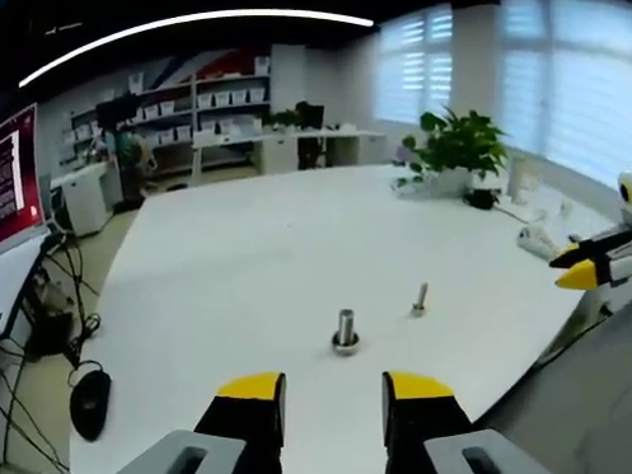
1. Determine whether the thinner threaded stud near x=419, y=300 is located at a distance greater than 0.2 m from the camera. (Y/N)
Y
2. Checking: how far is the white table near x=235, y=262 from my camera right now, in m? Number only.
0.547
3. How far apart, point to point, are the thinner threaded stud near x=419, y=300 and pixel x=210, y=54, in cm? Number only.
537.3
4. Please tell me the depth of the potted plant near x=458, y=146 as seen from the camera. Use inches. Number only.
32.5
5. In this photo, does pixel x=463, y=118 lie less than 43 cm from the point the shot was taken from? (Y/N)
N
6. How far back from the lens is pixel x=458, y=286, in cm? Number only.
45.7
